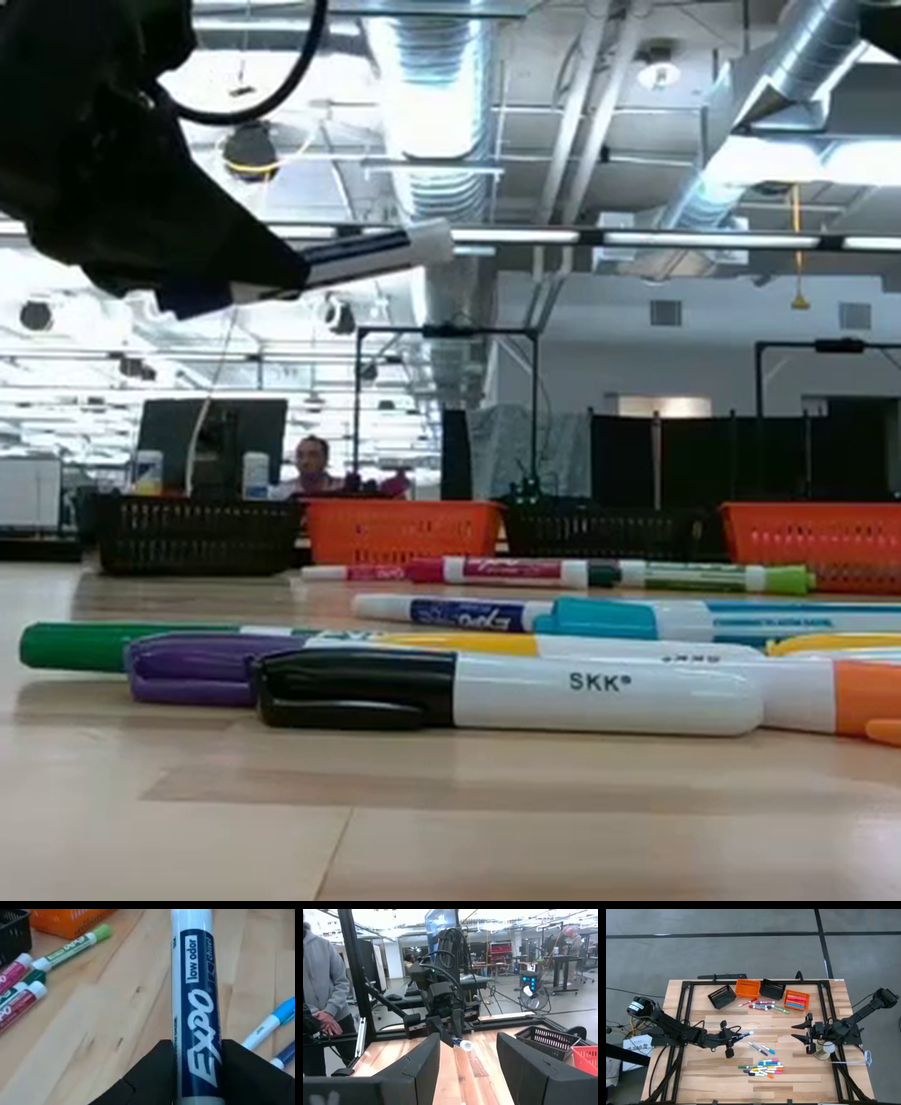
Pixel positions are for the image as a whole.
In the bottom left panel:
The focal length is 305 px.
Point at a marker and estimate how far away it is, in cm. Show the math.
Location: (196, 1010)
Edge pixels: (173, 1033), (220, 1032)
Span in pixels = sqrt((220 - 173)^2 + (1033 - 1032)^2) = 47 px
Real span: about 1.5 cm
Distance = focal length * real span / span in pixels = 305 * 1.5 / 47 = 9.7 cm
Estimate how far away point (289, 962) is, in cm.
36.1
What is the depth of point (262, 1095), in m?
0.069
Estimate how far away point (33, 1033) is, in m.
0.304
